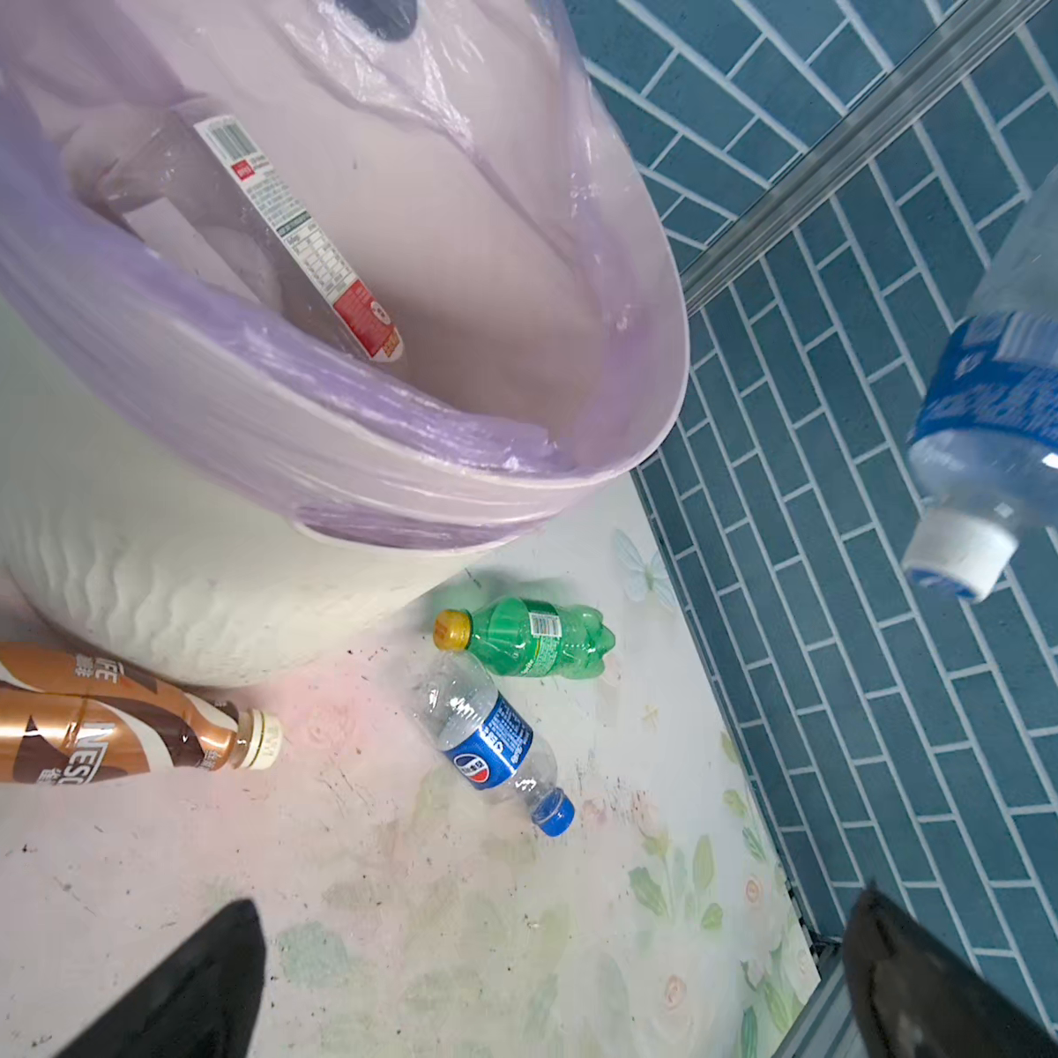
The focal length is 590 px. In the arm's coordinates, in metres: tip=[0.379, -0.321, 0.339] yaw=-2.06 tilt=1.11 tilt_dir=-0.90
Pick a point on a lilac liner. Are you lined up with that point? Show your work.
Lilac liner: pixel (425, 431)
Where the gripper would land if lowered straight down: (155, 928)
Error right in the picture ≈ -0.022 m, ignoring height (the point only appears right of the landing spot because of the viewpoint)
Error up in the picture ≈ 0.095 m
Picture right, in the arm's axes = (cos(yaw), sin(yaw)) = (cos(-2.06), sin(-2.06)) = (-0.470, -0.883)
Picture up, in the arm's axes = (-sin(yaw), cos(yaw)) = (0.883, -0.470)
Move = error right × picture right + error up × picture up = -0.022 × (-0.470, -0.883) + 0.095 × (0.883, -0.470) = (0.094, -0.025) m
New position = tip + move = (0.379, -0.321) + (0.094, -0.025) = (0.473, -0.346) m
Distance to move = √(0.094² + (-0.025)²) = 0.097 m
Lined up (within 0.02 m)? 0.097 ≥ 0.02, so no
